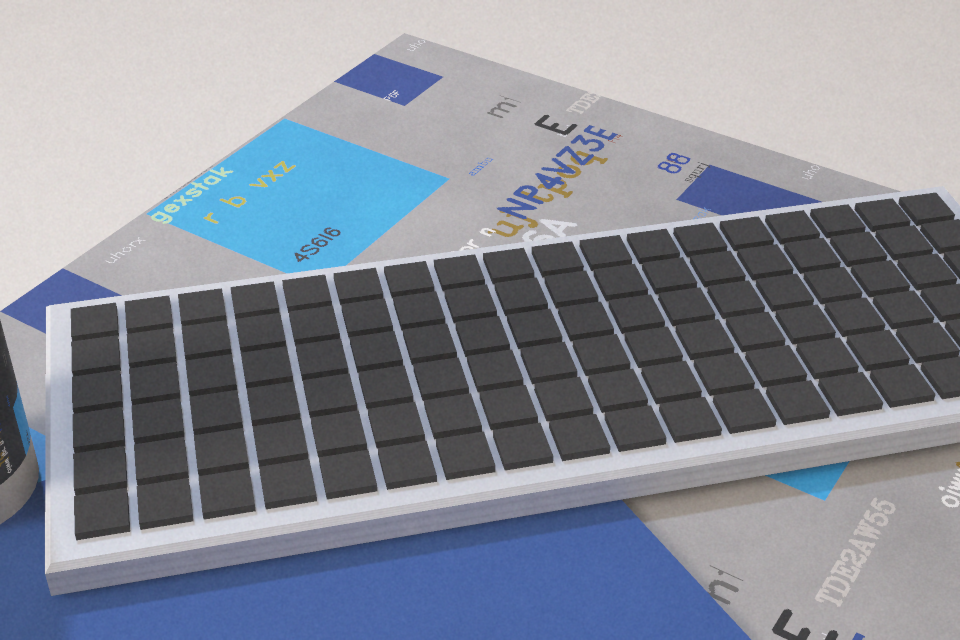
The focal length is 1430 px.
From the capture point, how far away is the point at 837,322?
0.509m

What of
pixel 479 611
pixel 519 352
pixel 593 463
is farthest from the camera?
pixel 519 352

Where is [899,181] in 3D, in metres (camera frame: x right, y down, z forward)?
(0.571, -0.188, 1.942)

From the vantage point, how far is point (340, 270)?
53.5 centimetres

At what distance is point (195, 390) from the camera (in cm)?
47.9

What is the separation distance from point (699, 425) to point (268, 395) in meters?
0.143

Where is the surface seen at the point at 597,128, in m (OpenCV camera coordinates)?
(0.053, -0.087, 0.645)

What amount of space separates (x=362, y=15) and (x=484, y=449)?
1938 millimetres

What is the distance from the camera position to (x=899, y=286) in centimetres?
52.5

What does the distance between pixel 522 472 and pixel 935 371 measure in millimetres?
150

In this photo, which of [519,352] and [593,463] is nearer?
[593,463]

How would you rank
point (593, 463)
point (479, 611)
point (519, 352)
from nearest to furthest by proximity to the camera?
point (479, 611), point (593, 463), point (519, 352)

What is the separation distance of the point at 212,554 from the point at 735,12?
6.687 feet

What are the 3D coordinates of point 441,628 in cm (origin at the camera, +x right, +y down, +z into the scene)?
(-1.1, 9.1, 42.3)

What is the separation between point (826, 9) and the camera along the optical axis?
7.663 feet

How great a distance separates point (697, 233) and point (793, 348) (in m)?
0.070

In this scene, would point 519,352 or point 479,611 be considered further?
point 519,352

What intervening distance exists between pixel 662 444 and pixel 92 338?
20.3 cm

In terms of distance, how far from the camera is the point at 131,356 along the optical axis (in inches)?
19.36

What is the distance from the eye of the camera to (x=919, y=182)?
194.0 cm

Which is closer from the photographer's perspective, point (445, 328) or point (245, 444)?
point (245, 444)

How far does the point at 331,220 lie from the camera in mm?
588

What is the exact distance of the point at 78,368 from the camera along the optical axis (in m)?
0.487
